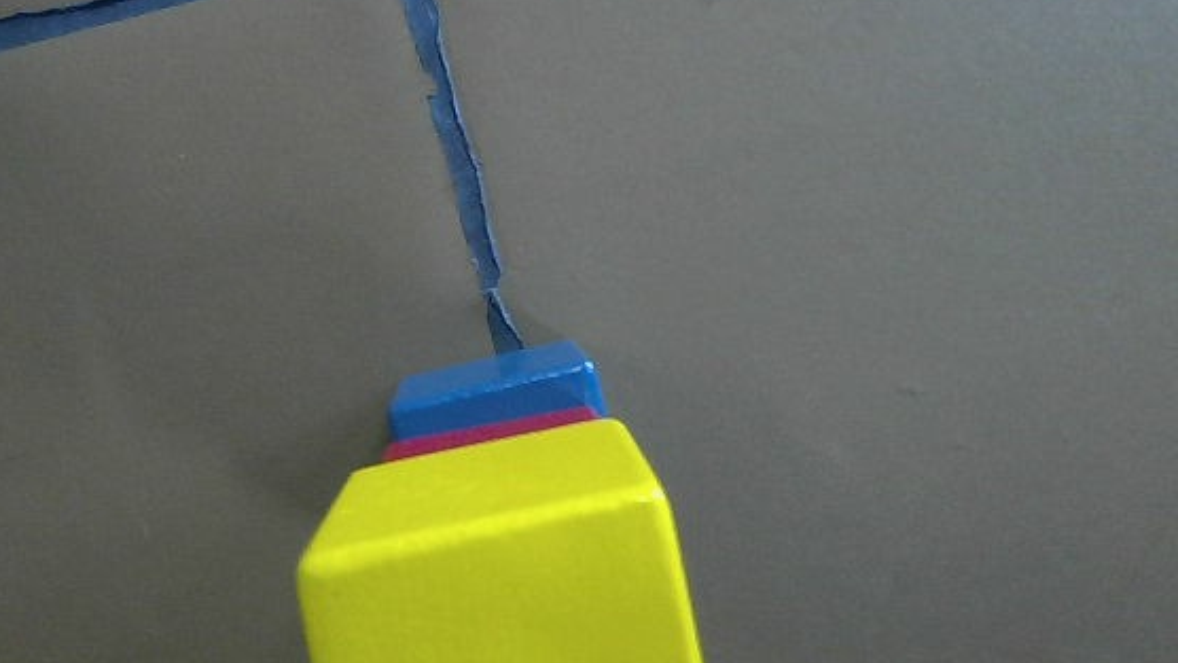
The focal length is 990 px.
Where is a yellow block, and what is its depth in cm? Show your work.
Position in the image: (492, 577)
Edges: (309, 634), (679, 560)
Size in pixels = √((679 - 309)² + (634 - 560)²) = 377 px
Physical size ≈ 5.4 cm
Depth = focal length × physical size / size in pixels = 990 × 5.4 / 377 = 14.2 cm
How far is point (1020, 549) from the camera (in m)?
0.281
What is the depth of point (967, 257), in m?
0.283
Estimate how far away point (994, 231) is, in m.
0.284
